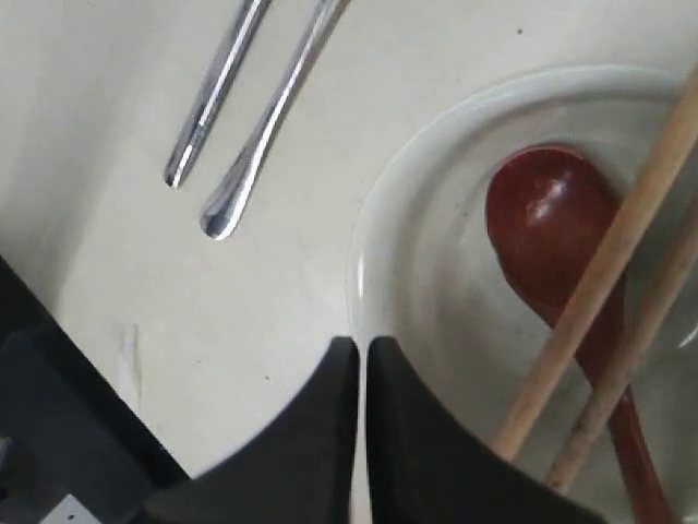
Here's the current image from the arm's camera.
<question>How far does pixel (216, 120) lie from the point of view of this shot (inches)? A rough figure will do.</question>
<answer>10</answer>
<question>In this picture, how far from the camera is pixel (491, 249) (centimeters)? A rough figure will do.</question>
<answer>19</answer>
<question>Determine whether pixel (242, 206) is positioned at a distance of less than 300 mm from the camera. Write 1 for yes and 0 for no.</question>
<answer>1</answer>
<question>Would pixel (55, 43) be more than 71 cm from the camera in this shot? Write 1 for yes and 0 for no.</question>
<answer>0</answer>
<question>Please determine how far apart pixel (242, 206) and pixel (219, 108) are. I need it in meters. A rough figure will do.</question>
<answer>0.05</answer>
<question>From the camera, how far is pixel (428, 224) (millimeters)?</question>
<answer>178</answer>
